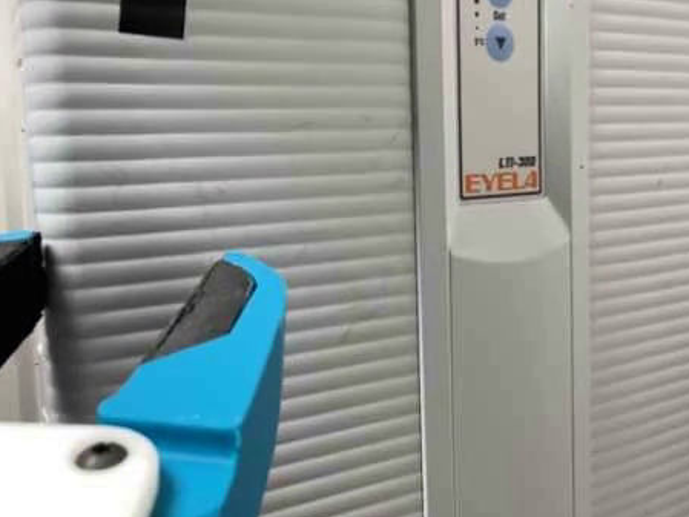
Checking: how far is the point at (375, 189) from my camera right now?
About 23.3cm.
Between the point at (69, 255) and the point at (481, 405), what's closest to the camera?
The point at (69, 255).
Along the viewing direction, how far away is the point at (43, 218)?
About 19.3cm.
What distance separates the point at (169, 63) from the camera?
About 19.8cm.
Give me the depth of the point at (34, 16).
About 18.3cm.
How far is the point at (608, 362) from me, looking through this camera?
About 29.4cm.
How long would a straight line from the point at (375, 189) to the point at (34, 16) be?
About 11.6cm.
